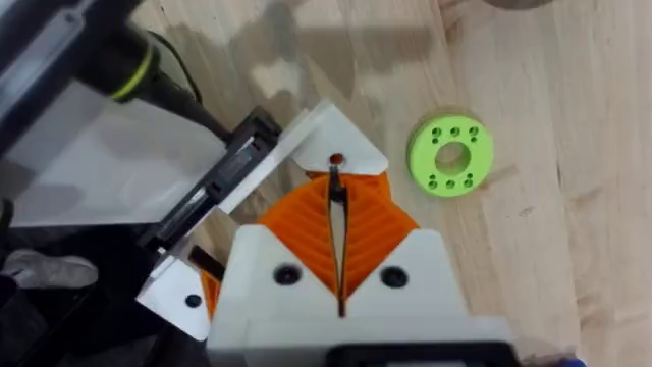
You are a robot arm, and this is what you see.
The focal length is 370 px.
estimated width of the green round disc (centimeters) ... 8.6
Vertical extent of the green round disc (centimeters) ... 2.0
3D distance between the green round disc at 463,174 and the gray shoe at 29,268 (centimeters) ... 149.7
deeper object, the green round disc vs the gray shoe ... gray shoe
